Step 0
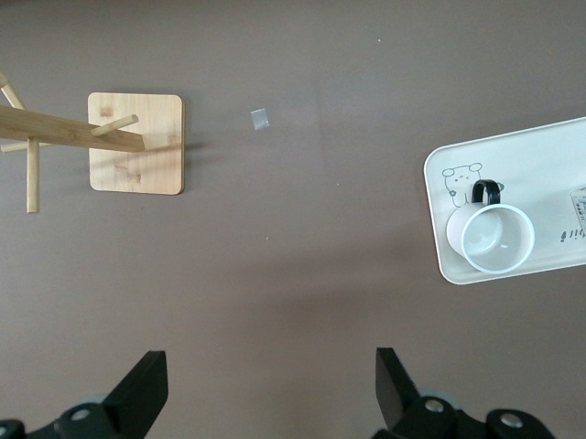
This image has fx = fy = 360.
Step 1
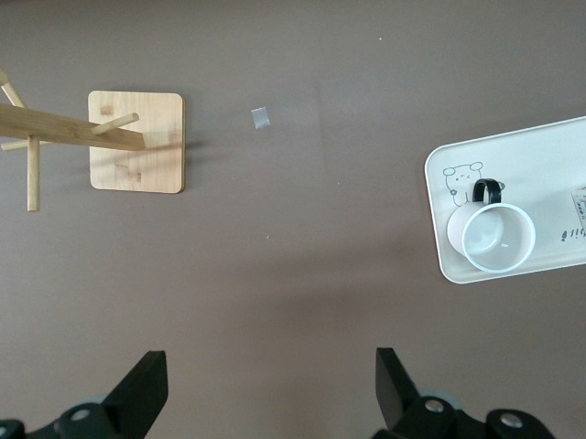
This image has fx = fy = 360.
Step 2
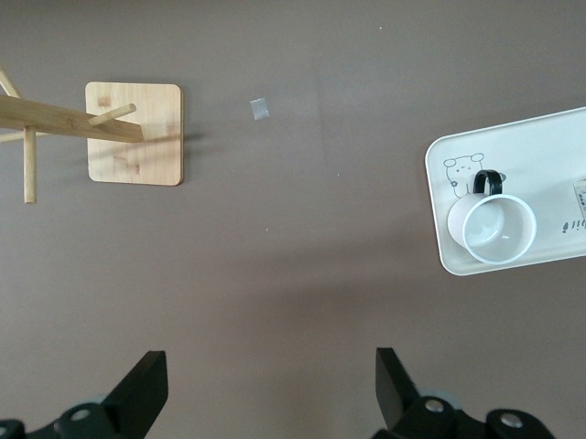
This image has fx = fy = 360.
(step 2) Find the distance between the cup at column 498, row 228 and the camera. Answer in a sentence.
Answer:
The cup at column 498, row 228 sits 55.5 centimetres from the camera.
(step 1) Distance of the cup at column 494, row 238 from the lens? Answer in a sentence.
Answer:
The cup at column 494, row 238 appears at a camera distance of 55.9 centimetres.
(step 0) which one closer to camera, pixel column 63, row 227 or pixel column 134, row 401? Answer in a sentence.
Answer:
Between pixel column 63, row 227 and pixel column 134, row 401, the one that comes first in depth is pixel column 134, row 401.
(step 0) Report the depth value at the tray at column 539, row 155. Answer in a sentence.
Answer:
The camera sees the tray at column 539, row 155 at a depth of 53.7 centimetres.
